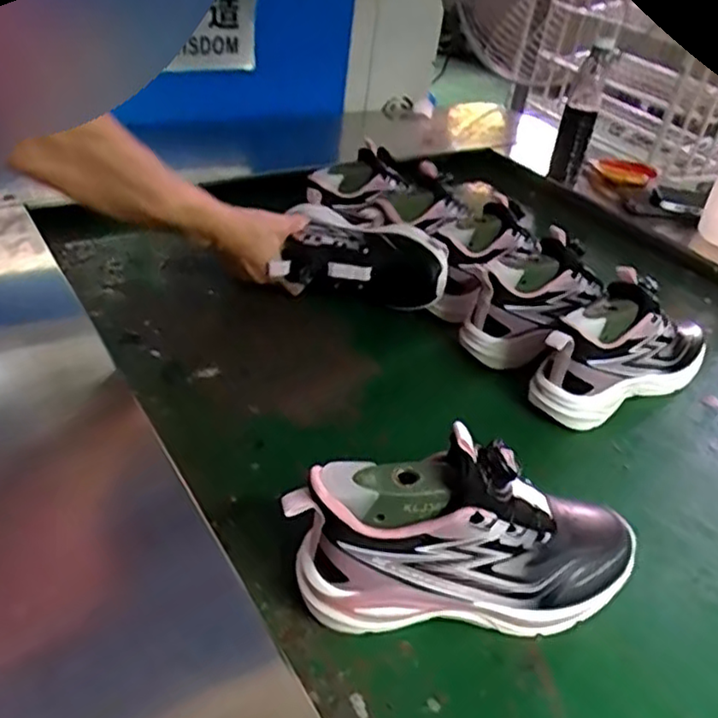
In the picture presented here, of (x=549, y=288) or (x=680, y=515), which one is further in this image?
(x=549, y=288)

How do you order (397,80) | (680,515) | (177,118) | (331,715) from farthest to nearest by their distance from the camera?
(397,80), (177,118), (680,515), (331,715)

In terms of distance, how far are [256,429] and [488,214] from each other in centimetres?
36.9

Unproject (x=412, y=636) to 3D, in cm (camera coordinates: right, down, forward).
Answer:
(3.6, 18.8, 46.1)

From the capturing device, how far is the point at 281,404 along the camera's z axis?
64.1 centimetres

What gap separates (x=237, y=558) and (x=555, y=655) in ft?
0.761

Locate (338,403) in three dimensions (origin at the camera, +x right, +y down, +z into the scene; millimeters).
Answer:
(-20, 44, 658)

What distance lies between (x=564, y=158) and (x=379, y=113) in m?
0.373

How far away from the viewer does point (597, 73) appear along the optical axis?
3.314 feet

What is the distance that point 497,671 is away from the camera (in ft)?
1.479

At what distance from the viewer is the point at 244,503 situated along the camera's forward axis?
550 millimetres

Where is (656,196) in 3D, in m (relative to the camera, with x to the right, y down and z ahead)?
(0.447, -0.244, 1.017)

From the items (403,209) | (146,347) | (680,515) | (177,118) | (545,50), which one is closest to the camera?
(680,515)

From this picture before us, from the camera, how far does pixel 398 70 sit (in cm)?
121.3

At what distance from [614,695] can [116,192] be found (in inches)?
23.57

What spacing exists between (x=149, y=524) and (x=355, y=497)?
525 millimetres

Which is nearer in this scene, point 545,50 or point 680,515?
point 680,515

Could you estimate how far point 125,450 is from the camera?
757mm

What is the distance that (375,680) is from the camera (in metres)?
0.436

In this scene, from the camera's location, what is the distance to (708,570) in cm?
54.0

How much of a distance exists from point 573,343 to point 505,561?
0.246 meters

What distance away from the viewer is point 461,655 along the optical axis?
0.454 metres

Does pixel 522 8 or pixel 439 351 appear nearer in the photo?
pixel 439 351
